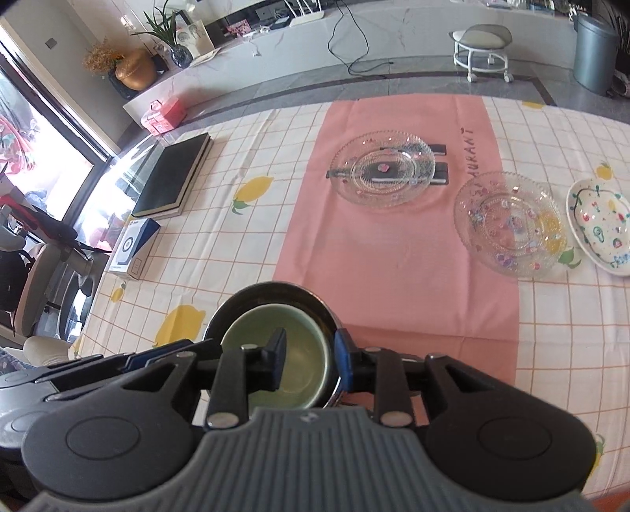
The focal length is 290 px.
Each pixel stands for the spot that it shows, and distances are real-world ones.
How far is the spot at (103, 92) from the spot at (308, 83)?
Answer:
5.7 ft
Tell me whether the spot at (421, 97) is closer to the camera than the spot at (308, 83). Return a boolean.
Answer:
true
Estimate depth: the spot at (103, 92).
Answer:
5.4 ft
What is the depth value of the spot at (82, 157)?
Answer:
6.1 ft
